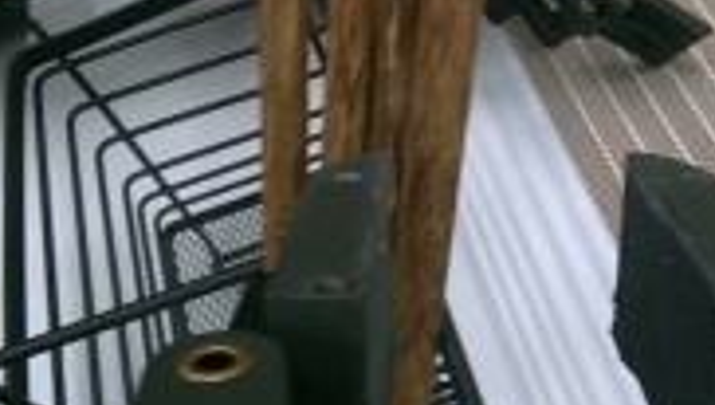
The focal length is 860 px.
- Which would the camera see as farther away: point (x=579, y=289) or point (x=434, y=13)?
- That would be point (x=579, y=289).
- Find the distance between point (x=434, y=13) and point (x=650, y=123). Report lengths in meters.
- Straight line: 0.227 meters.
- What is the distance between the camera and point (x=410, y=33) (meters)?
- Approximately 0.109 meters.
